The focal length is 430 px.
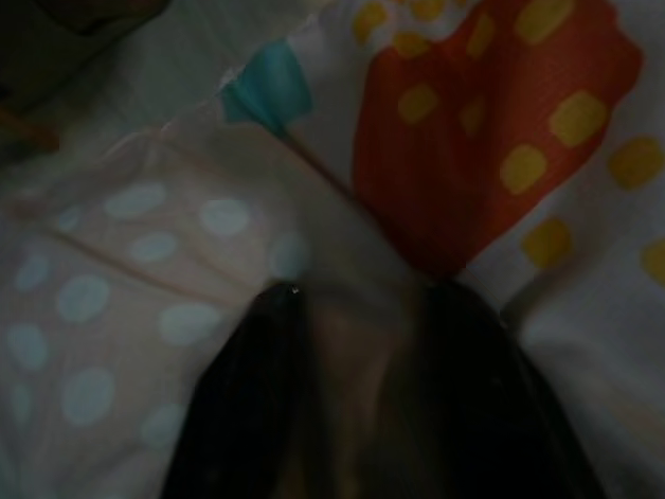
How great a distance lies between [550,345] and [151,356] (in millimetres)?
85

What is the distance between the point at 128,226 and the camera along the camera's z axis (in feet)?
0.365

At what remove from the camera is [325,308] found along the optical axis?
0.324 feet

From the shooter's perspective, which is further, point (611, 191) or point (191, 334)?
point (191, 334)

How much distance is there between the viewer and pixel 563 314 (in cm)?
8.2

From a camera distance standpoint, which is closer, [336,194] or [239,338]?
[239,338]

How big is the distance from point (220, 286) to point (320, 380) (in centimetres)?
3.3

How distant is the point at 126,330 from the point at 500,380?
0.083 m

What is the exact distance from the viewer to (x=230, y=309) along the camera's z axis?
10.1 cm

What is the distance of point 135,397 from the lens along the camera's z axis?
9.4cm

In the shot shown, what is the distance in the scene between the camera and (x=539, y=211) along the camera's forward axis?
8.3 cm

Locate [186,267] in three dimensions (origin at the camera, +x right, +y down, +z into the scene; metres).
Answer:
(-0.036, 0.004, 0.106)

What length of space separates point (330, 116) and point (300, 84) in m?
0.015

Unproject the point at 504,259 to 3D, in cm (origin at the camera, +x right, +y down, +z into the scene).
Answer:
(3.5, 0.2, 8.8)

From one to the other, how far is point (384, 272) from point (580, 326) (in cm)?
4.2

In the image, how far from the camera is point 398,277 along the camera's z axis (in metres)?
0.102

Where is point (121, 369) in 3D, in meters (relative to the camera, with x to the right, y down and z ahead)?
(-0.049, 0.028, 0.098)

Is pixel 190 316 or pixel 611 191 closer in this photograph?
pixel 611 191

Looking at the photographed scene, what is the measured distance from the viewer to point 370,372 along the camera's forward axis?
97mm

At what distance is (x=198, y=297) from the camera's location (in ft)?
0.338

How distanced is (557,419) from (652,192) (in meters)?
0.046
